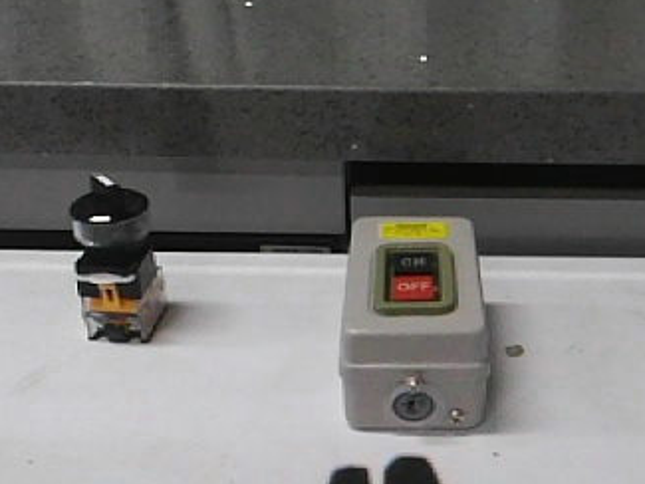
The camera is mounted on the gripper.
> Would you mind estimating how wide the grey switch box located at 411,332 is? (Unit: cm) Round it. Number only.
5
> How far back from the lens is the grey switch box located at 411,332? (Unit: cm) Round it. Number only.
37
